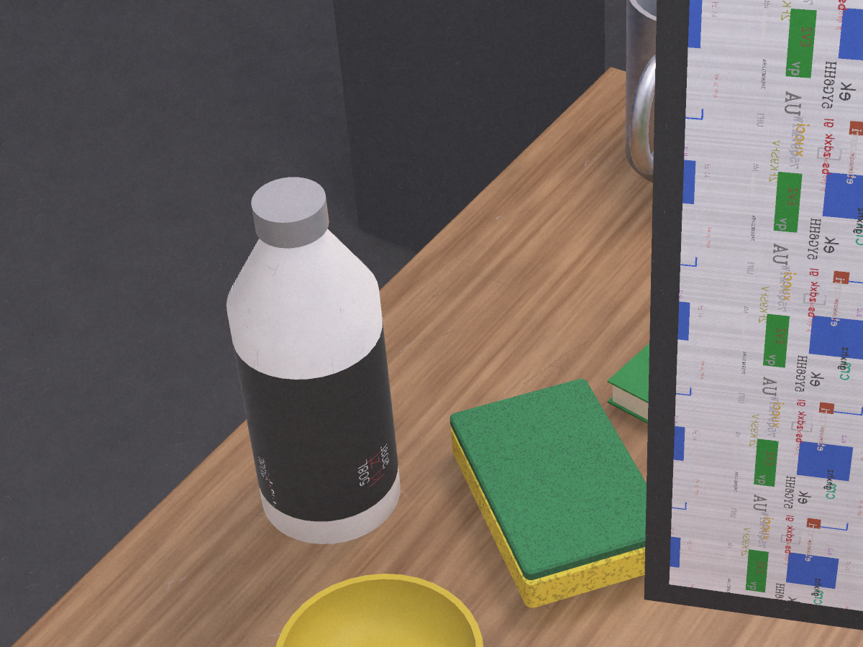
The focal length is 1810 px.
How much distance separates the camera from the sponge located at (554, 490)? Roughly is fine. Reply in plain English.
Looks like 794 mm.

How much further away from here is the point at (237, 412) than the bottle located at (313, 372)? Roughly is fine. Reply in plain English.
1325 mm farther.

What's the camera depth reading for the point at (519, 469)? Roughly is fine. Reply in plain English.
It's 804 mm away.

